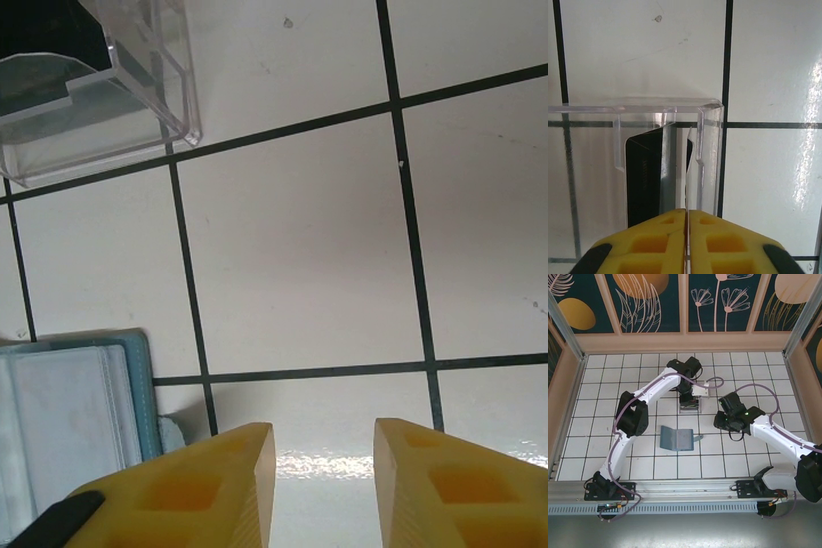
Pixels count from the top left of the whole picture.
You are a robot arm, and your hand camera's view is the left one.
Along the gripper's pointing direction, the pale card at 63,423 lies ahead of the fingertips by 9.8 centimetres.
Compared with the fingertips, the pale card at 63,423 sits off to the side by 12.7 centimetres left.
